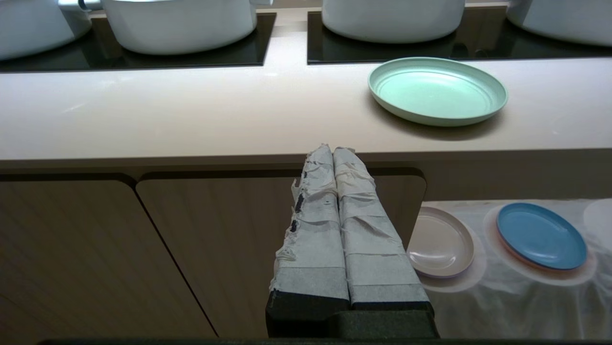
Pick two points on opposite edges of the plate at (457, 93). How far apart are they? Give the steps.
Physical span ~ 19.1 cm
Endpoints: (368, 86), (507, 98)
Span in the image = sqrt((507 - 368)**2 + (98 - 86)**2) = 140 px
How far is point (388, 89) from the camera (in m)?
0.49
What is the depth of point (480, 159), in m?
0.39
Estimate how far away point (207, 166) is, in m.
0.40
